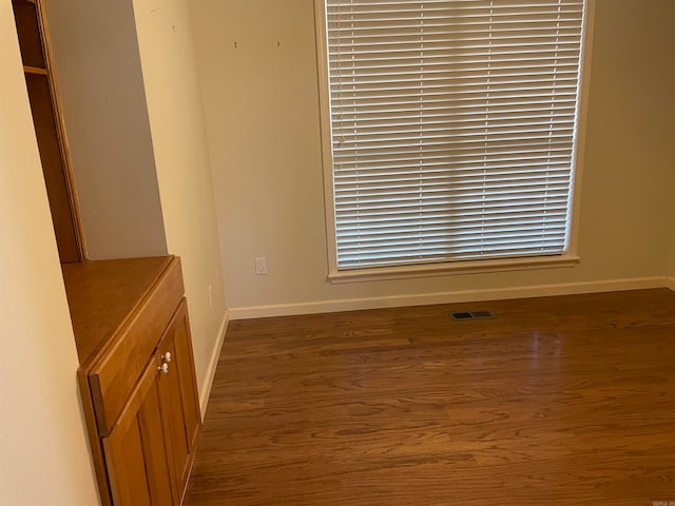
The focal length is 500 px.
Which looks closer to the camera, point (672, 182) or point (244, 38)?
point (244, 38)

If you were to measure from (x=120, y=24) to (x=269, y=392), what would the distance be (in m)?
1.69

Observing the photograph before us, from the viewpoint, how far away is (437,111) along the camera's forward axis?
10.2ft

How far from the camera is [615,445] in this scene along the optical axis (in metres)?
1.96

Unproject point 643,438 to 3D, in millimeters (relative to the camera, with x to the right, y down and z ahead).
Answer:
(1237, 748, 2000)

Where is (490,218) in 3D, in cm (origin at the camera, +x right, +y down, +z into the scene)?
(104, -23, 334)

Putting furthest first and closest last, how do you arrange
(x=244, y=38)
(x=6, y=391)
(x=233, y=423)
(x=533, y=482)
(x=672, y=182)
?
(x=672, y=182) > (x=244, y=38) > (x=233, y=423) > (x=533, y=482) > (x=6, y=391)

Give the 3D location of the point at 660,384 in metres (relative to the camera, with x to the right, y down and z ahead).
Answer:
(1.55, 0.63, 2.37)

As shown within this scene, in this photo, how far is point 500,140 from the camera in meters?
3.21

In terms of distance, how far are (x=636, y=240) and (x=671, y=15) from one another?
4.74 feet

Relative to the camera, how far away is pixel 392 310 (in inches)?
133

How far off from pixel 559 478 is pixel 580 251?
2040 mm

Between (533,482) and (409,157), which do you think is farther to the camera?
(409,157)

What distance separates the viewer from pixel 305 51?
2.90 metres

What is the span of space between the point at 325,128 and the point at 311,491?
6.75ft

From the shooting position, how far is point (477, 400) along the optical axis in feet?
7.57

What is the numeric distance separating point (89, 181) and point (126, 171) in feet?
0.45

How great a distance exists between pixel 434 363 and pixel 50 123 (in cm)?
205

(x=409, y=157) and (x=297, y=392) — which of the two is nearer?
(x=297, y=392)

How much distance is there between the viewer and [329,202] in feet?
10.4

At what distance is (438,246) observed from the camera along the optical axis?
338cm

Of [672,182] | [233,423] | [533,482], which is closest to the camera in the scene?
[533,482]

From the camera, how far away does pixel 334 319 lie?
3258mm
